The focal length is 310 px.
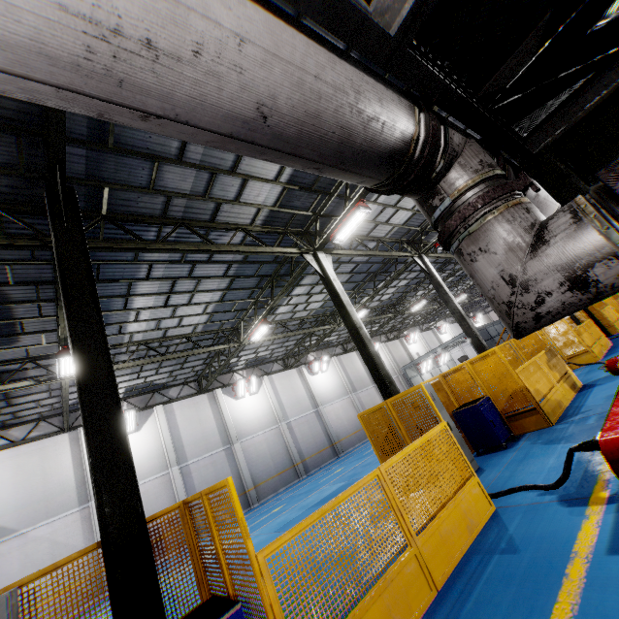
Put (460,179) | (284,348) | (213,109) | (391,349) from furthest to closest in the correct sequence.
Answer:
(391,349), (284,348), (460,179), (213,109)

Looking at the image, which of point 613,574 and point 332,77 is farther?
point 613,574

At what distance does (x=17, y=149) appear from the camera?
5.87 meters

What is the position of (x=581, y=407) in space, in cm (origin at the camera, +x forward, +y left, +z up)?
(812, -711, -255)

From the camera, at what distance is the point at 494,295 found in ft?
5.79

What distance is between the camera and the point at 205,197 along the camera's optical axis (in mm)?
8685

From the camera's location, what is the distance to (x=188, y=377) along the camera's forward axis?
21.2 meters

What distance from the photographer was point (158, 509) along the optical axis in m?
17.3

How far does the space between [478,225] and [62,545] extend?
21.5 m

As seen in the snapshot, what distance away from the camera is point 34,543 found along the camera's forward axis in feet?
46.8

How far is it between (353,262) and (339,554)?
1415cm

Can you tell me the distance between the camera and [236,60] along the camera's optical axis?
2.98 feet

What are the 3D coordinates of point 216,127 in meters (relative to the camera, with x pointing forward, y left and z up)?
(1.03, 0.31, 0.60)

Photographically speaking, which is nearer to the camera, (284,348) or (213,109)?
(213,109)

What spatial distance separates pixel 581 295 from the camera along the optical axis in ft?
4.97

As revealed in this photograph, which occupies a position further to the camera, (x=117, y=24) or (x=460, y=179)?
(x=460, y=179)

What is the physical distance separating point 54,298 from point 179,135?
11.4 meters

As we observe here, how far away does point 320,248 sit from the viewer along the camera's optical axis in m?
11.6

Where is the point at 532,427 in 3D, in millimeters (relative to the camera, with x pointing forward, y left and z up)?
(8097, -5802, -3069)

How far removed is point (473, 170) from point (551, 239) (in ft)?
1.92

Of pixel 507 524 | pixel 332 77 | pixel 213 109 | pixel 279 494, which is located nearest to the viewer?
pixel 213 109

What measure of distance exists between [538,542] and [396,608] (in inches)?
76.4

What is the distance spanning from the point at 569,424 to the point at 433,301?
83.5 ft
